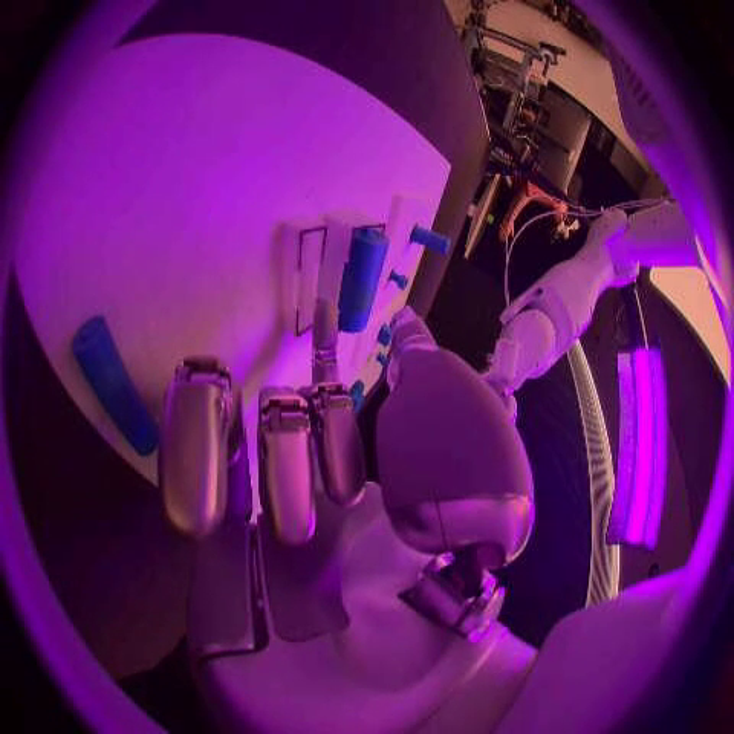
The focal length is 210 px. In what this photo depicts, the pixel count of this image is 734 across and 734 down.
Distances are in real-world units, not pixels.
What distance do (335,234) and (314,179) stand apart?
0.092 feet

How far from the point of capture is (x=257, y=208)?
0.249 feet

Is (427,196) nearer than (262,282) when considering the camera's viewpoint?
No

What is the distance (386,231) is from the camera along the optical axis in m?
0.17

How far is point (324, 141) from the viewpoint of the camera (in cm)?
8.3

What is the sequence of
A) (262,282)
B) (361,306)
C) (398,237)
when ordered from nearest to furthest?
1. (262,282)
2. (361,306)
3. (398,237)

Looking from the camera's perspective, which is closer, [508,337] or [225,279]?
[225,279]

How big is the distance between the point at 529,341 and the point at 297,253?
32.2cm

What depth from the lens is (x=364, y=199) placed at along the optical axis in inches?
5.26

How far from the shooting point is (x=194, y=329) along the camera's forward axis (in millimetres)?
76

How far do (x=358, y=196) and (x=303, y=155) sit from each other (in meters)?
0.06

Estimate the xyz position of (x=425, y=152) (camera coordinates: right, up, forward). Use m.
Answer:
(0.066, 0.178, 0.165)

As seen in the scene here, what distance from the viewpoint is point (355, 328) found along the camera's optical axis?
156mm

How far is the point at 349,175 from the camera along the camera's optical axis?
0.11m

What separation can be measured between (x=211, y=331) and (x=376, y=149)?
141 millimetres

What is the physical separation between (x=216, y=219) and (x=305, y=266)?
5.1 cm

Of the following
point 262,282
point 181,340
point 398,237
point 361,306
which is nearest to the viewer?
point 181,340

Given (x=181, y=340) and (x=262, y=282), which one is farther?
(x=262, y=282)

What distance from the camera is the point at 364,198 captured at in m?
0.13

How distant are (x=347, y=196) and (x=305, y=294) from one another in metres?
0.06

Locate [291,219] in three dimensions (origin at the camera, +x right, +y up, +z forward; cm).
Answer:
(-3.8, 6.2, 9.5)

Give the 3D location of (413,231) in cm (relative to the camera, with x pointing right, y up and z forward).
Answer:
(5.9, 12.4, 21.6)

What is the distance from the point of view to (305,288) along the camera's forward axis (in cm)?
11.5
